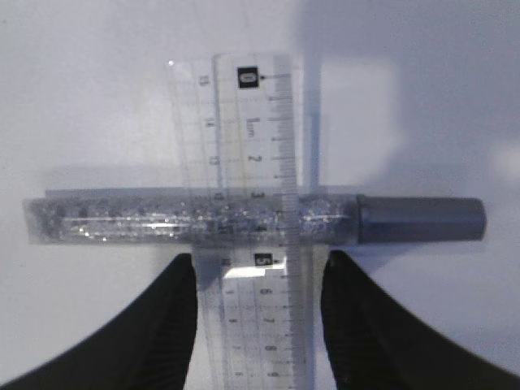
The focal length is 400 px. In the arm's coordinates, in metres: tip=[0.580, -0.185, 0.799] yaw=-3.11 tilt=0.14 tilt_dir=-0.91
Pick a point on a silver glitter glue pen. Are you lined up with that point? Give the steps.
Silver glitter glue pen: pixel (187, 219)
Where the gripper would land: (258, 262)
Gap right in the image: about -0.021 m
Gap up in the image: about 0.014 m
Image right, in the arm's axes = (cos(yaw), sin(yaw)) = (cos(-3.11), sin(-3.11)) = (-1.000, -0.032)
Image up, in the arm's axes = (-sin(yaw), cos(yaw)) = (0.032, -1.000)
Move = gap right * image right + gap up * image up = -0.021 * (-1.000, -0.032) + 0.014 * (0.032, -1.000) = (0.021, -0.013) m
New position = tip + move = (0.580, -0.185) + (0.021, -0.013) = (0.601, -0.198) m
Distance to move = sqrt(0.021^2 + (-0.013)^2) = 0.025 m
Lined up (within 0.02 m)? 0.025 >= 0.02, so no
